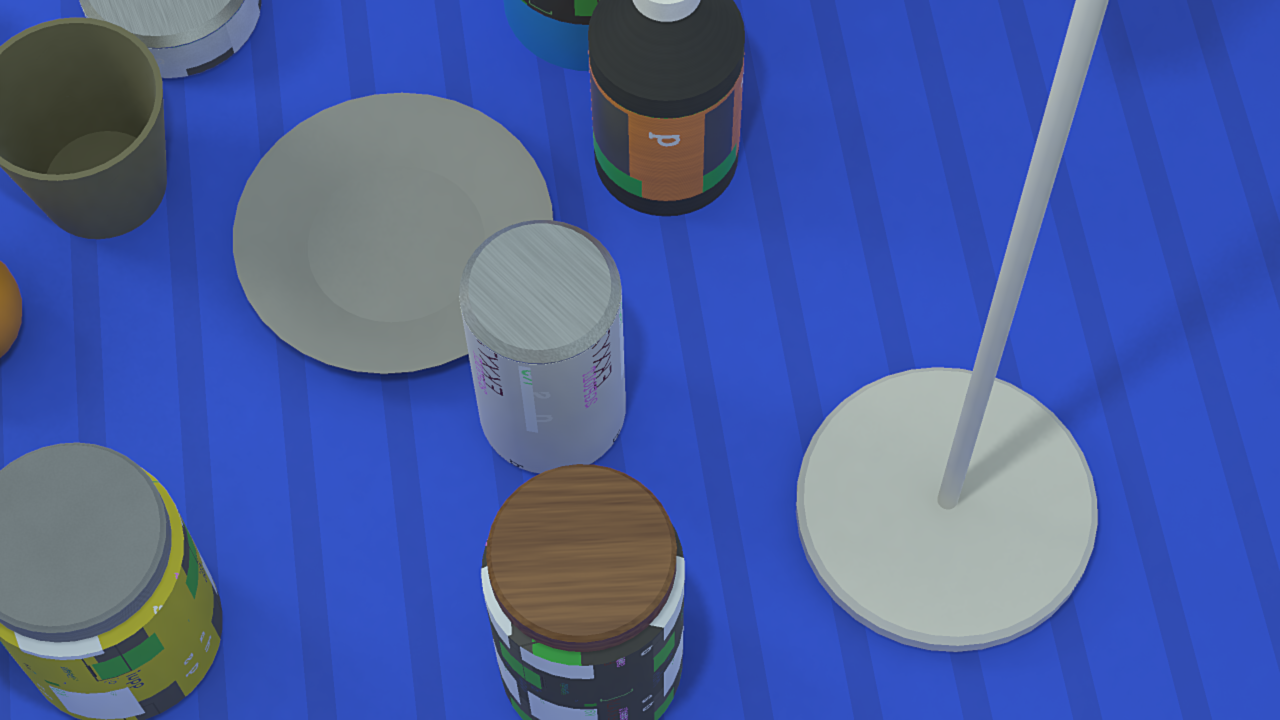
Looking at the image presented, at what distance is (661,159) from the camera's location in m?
1.04

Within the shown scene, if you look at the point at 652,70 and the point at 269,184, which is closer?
the point at 652,70

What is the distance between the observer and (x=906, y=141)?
1.10 metres

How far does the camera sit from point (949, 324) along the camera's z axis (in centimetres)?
106.0

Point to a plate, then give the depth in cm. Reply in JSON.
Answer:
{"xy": [379, 227], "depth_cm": 108.0}

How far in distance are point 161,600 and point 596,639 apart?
178 millimetres

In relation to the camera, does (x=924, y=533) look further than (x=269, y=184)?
No

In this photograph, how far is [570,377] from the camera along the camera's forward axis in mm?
939

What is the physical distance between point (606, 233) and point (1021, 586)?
256mm

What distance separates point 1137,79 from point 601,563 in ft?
1.37

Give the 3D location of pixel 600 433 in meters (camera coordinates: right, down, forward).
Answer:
(-0.017, 0.032, 1.005)

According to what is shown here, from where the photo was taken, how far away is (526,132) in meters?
1.11

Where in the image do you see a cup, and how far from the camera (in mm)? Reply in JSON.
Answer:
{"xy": [83, 124], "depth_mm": 1098}

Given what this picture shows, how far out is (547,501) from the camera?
87.8 centimetres

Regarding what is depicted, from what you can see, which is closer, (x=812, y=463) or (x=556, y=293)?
(x=556, y=293)

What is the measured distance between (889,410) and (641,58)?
0.629 ft

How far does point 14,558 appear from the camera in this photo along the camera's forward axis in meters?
0.89

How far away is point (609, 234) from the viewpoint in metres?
1.08

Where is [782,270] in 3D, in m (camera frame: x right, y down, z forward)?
(0.066, -0.042, 1.073)
